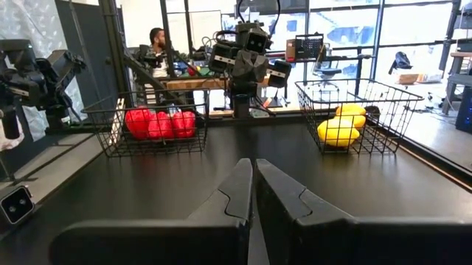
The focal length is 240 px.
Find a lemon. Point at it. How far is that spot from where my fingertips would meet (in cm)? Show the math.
Where the fingertips would meet: at (259, 172), depth ≈ 10.9 cm
Lemon: at (338, 133), depth ≈ 54.1 cm
Forward = object depth − fingertip depth = 54.1 − 10.9 = 43.2 cm
Right of the fingertips ≈ 22.2 cm
Down from the fingertips ≈ -1.5 cm
Straight-line distance = √(forward² + right² + down²) = √(43.2² + 22.2² + (-1.5)²) = 48.6 cm
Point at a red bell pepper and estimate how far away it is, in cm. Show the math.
Position in the image: (182, 118)
Edges: (183, 112), (184, 137)
Size in the image = √((184 − 183)² + (137 − 112)²) = 25 px
Real size ≈ 7.4 cm
Distance = focal length × real size ÷ size in the image = 240 × 7.4 ÷ 25 = 71.0 cm
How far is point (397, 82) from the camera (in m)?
3.725
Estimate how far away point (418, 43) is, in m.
3.526
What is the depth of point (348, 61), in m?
3.582
